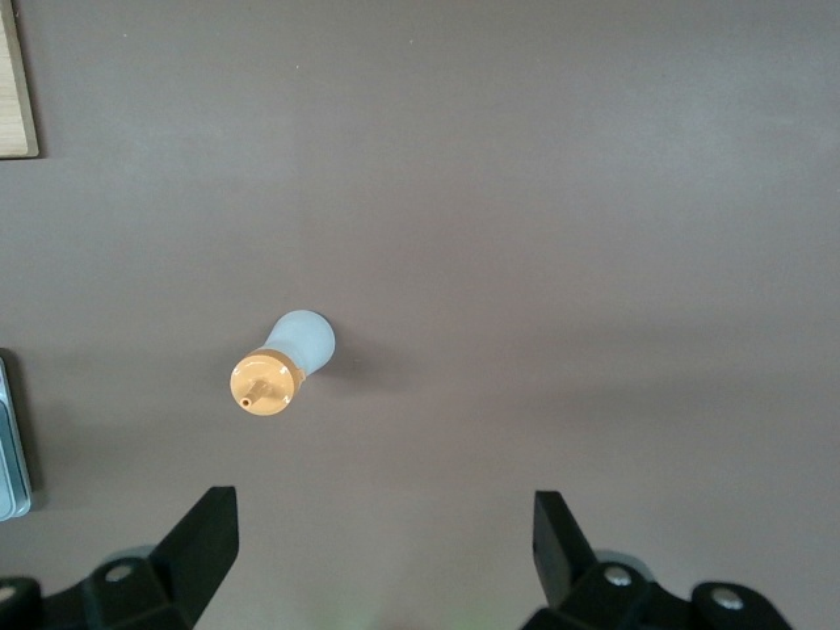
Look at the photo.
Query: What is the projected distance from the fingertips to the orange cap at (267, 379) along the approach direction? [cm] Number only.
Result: 24.8
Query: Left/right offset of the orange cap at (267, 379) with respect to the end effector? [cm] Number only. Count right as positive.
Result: -11.3
